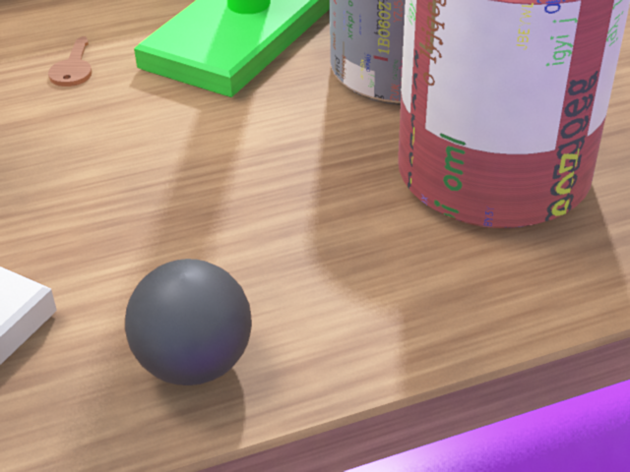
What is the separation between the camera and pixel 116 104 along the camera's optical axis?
1.566ft

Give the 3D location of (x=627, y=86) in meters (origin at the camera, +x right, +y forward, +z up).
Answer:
(0.150, 0.482, 0.072)

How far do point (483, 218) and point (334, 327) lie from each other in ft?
0.256

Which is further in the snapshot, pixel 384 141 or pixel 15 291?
pixel 384 141

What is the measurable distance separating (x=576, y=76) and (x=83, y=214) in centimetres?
20.5

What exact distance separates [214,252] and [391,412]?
4.05 inches

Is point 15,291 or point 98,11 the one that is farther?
point 98,11

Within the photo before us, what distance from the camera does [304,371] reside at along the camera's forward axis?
35.0 centimetres

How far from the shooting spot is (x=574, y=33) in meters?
0.342

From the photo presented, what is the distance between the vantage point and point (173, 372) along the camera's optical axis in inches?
12.79

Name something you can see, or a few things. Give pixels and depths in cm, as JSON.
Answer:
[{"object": "key", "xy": [72, 67], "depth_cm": 49.8}]

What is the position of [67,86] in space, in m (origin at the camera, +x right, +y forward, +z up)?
(-0.121, 0.490, 0.073)

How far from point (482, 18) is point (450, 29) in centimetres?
1.4

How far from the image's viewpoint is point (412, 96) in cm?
38.7

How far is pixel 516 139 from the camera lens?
36.9cm

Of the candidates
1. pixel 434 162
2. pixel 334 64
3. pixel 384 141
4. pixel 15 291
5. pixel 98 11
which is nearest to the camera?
pixel 15 291

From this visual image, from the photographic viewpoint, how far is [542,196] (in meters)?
0.389

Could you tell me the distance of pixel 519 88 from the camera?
1.162 ft
